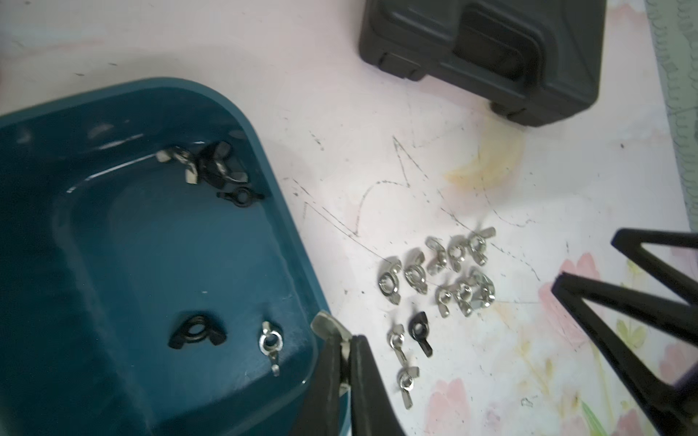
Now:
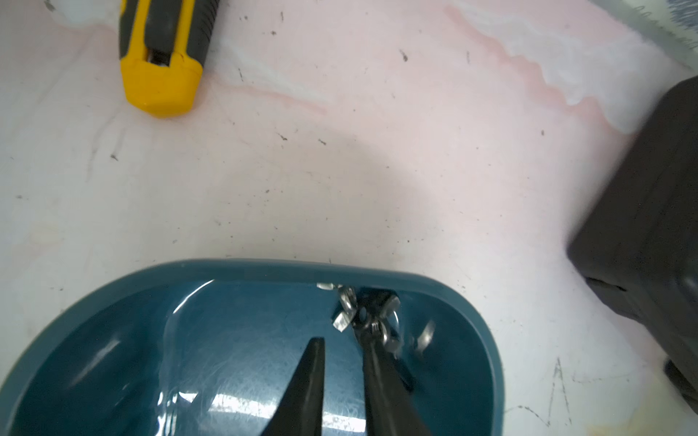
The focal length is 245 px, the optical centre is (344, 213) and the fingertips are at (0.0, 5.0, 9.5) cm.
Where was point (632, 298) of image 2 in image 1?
[398, 57]
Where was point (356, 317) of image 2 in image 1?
[200, 169]
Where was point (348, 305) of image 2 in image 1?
[189, 163]
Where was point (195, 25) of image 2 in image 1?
out of view
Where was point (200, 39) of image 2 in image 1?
out of view
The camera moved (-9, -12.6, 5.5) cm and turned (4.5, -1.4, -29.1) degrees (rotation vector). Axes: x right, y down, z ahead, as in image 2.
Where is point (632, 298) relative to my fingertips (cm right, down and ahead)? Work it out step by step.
Match in image 1: (398, 57)
Lens distortion: small
Without the rotation = (398, 57) rotated by (-4.5, 1.4, 29.1) degrees = (464, 126)
Parallax in y = 126 - 298 = -172 px
Pixels from centre = 126 - 213 = -87 px
Depth = (focal length * move down - pixels from centre * move ahead) / parallax = (245 * (-12.6) - (-87) * 5.5) / (-172) = (-3087 - (-478.5)) / (-172) = -2608.5 / (-172) = 15.2 cm
Right of the camera ≈ 17.9 cm
Down from the camera ≈ 5.0 cm
Offset = (right, down, depth) - fingertips = (17.9, 5.0, 15.2) - (0.0, 5.0, 9.5) = (17.9, 0.0, 5.7) cm
Would closing now pinch that exact spot? no
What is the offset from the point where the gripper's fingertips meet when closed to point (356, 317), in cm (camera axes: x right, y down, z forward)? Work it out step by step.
Match in image 1: (200, 169)
Lens distortion: small
Without the rotation = (200, 169) rotated by (-4.5, 1.4, 29.1) degrees = (244, 128)
Parallax in y = 128 - 317 = -189 px
Pixels from centre = 128 - 213 = -85 px
Depth = (focal length * move down - pixels from centre * move ahead) / parallax = (245 * (-12.6) - (-85) * 5.5) / (-189) = (-3087 - (-467.5)) / (-189) = -2619.5 / (-189) = 13.9 cm
Right of the camera ≈ 0.7 cm
Down from the camera ≈ 5.5 cm
Offset = (right, down, depth) - fingertips = (0.7, 5.5, 13.9) - (0.0, 5.0, 9.5) = (0.7, 0.5, 4.4) cm
Would closing now pinch that exact spot? no
